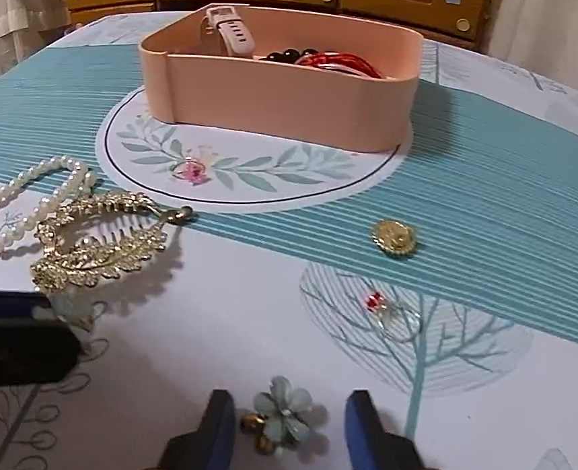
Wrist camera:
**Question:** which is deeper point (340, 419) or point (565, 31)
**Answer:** point (565, 31)

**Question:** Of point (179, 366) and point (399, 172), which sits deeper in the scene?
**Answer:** point (399, 172)

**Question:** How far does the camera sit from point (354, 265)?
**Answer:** 170 millimetres

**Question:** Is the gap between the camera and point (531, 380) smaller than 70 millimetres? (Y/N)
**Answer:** N

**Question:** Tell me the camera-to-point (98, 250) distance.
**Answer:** 156 millimetres

